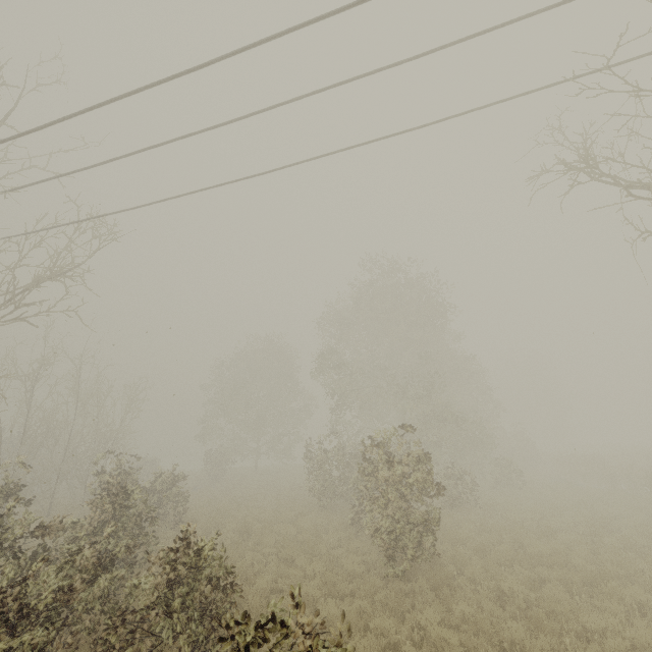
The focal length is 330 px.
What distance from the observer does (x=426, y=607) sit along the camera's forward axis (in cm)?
722

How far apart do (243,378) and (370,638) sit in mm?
31464

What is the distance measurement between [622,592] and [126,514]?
1271 cm

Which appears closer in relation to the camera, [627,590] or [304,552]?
[627,590]

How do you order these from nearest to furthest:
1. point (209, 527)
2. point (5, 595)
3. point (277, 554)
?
1. point (5, 595)
2. point (277, 554)
3. point (209, 527)

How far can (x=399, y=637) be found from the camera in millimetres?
6648

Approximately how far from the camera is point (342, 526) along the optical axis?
13977 mm

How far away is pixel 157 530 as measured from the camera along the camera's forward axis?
14516mm

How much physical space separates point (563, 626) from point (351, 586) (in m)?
4.93

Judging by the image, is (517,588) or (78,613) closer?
(78,613)

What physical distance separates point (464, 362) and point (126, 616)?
26.7 m

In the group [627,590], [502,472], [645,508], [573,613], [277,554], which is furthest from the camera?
[502,472]

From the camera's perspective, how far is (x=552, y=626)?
650cm

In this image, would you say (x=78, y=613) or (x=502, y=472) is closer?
(x=78, y=613)

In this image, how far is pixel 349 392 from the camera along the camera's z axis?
2472cm

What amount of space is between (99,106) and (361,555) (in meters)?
13.9

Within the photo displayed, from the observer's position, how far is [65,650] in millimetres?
6055

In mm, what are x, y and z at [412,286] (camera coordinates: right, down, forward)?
(6750, -3075, 25562)

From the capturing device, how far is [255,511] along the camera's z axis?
17641 millimetres

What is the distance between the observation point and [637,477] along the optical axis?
2091cm

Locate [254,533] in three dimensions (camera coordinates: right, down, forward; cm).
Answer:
(-319, 922, 1450)
